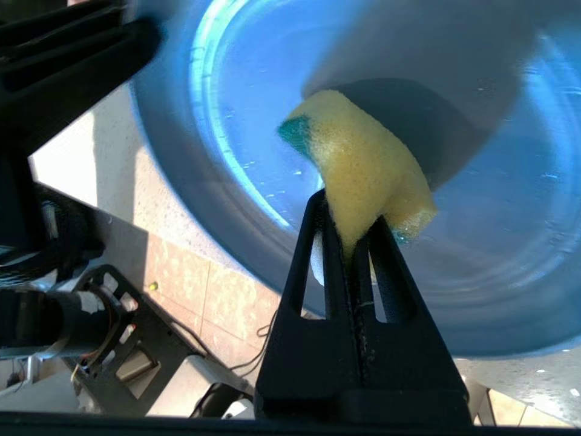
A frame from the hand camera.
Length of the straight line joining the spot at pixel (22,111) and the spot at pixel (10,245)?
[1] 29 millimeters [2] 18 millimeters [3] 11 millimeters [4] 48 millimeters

[4] 48 millimeters

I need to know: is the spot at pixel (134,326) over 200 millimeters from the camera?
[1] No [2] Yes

[2] Yes

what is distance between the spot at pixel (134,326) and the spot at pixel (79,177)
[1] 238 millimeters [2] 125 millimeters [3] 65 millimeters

[1] 238 millimeters

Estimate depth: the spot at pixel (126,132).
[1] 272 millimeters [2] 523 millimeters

[2] 523 millimeters

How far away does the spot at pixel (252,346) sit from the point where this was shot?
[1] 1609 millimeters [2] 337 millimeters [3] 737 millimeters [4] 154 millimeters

[1] 1609 millimeters

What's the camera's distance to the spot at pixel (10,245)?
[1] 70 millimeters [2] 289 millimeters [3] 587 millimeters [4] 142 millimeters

[4] 142 millimeters

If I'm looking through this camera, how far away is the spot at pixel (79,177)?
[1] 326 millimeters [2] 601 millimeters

[2] 601 millimeters

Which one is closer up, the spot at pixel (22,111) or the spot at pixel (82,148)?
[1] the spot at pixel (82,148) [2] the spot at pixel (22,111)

[2] the spot at pixel (22,111)

